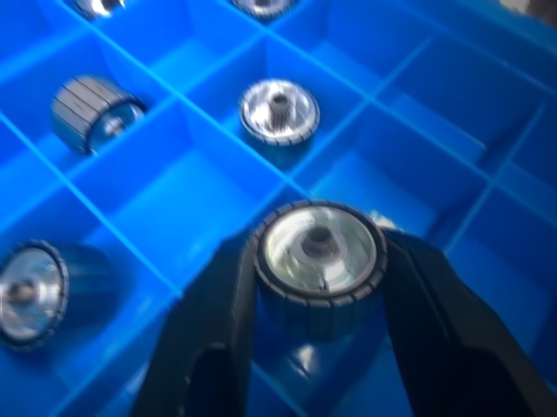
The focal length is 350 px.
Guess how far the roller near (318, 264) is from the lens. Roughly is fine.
around 8 cm
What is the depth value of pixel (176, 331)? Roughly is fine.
around 6 cm
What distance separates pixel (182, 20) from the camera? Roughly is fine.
around 18 cm
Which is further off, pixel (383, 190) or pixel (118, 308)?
pixel (383, 190)
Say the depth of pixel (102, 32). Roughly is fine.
around 15 cm
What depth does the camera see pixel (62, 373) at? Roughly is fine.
around 12 cm
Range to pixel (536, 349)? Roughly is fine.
around 12 cm
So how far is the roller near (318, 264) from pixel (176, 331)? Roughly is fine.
around 4 cm
